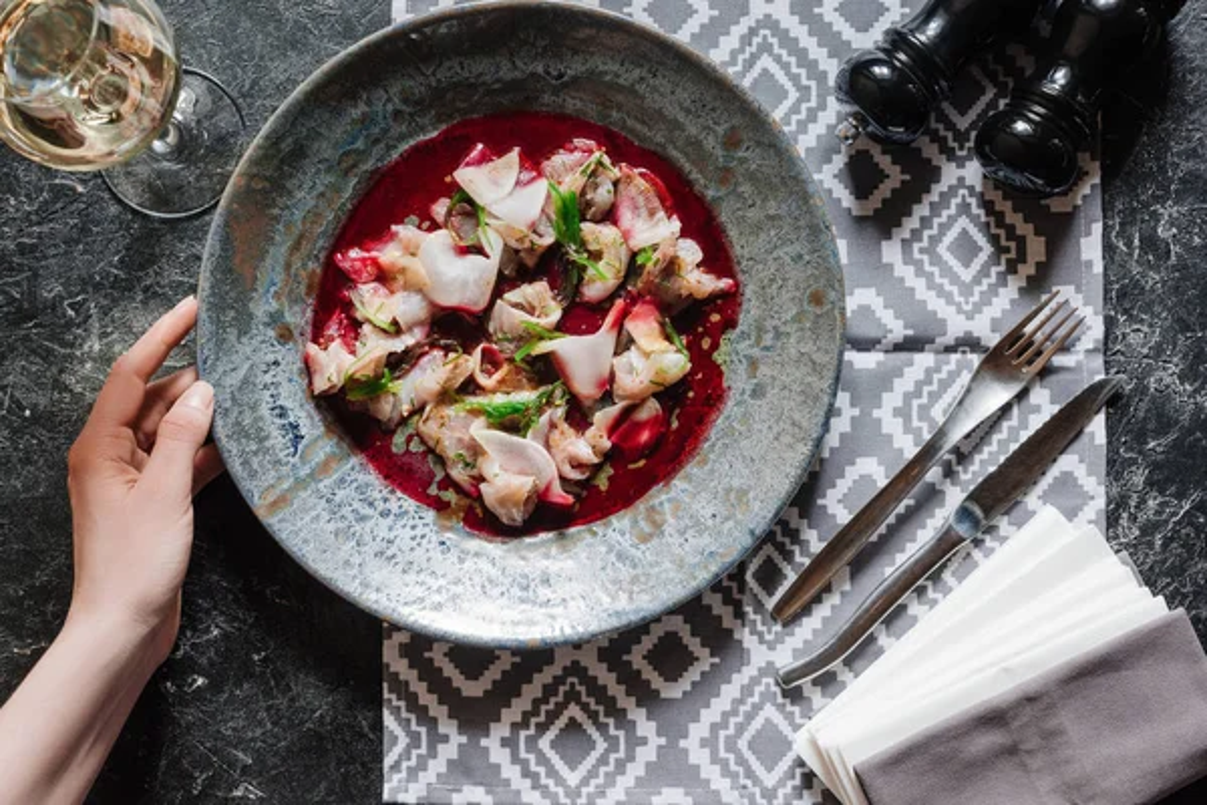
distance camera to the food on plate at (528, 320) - 84.2 centimetres
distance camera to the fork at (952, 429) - 85.2 centimetres
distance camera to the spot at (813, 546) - 86.3 centimetres
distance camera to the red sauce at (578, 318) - 86.0 centimetres
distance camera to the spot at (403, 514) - 85.4 centimetres
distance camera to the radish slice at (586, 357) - 84.4 centimetres
